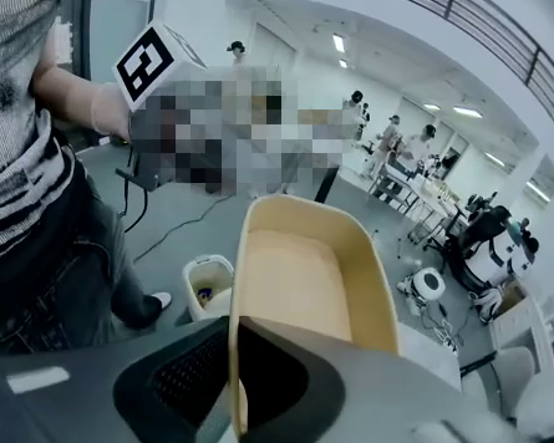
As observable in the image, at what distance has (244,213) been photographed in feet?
5.351

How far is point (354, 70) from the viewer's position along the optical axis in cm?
486.4

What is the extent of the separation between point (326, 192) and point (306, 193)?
62.7cm

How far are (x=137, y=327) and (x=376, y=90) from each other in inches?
292.65

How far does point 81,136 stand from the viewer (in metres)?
1.411

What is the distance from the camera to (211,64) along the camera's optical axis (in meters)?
2.393

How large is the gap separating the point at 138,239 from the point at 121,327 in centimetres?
60.8

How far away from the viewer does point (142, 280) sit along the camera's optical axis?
89.1 centimetres

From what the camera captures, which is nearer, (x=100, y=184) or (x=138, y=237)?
(x=138, y=237)

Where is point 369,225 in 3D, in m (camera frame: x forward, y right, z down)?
(2.215, 1.103, 0.048)

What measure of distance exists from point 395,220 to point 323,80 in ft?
17.095

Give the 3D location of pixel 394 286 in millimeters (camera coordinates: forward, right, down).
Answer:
(1598, 1087, 580)

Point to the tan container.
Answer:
(306,275)

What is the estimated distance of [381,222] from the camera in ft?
7.862

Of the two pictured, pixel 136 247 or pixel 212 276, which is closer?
pixel 212 276

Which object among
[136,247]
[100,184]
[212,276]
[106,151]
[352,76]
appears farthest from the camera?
[352,76]

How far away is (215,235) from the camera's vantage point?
1337 millimetres

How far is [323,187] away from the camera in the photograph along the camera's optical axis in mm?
1455
